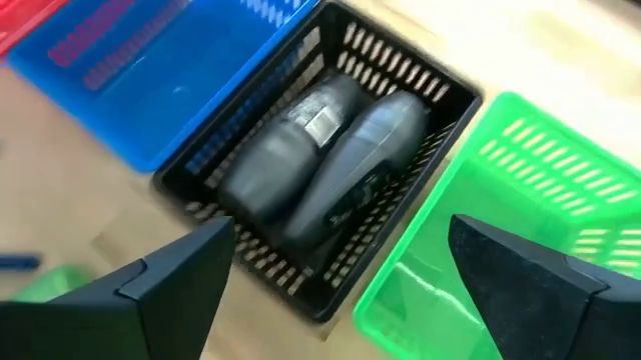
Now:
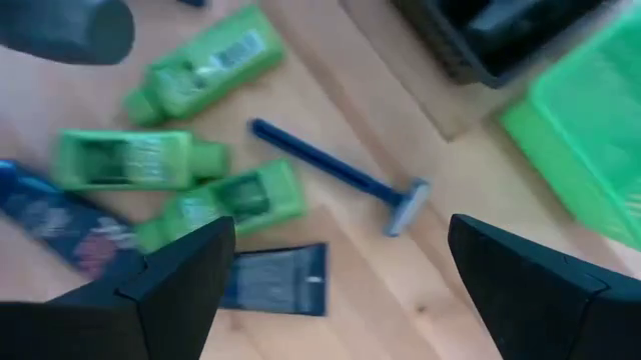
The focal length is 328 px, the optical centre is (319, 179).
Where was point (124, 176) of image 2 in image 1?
out of view
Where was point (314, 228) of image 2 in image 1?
out of view
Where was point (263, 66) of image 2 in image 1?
hidden
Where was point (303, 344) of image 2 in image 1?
out of view
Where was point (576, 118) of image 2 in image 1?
[442, 274]
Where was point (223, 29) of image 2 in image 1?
hidden
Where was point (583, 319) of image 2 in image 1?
on the gripper
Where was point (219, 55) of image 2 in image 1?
hidden
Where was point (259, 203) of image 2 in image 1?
out of view
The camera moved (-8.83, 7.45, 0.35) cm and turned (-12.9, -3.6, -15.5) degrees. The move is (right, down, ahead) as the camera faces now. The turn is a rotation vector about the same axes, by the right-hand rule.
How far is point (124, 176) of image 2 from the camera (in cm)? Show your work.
Match in image 1: out of view, so can't triangulate
Estimated depth ~ 18.7 cm
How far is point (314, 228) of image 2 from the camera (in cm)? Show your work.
Match in image 1: out of view, so can't triangulate
Estimated depth ~ 21.0 cm
